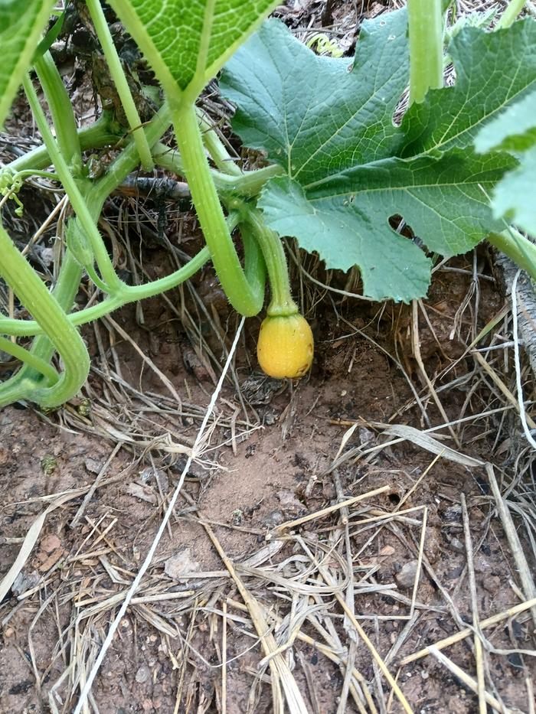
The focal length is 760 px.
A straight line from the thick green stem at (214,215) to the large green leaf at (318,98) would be 117 millimetres long.
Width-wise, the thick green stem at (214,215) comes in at 16 millimetres.
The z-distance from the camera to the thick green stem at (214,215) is 476 millimetres.
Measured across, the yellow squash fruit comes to 42 millimetres.
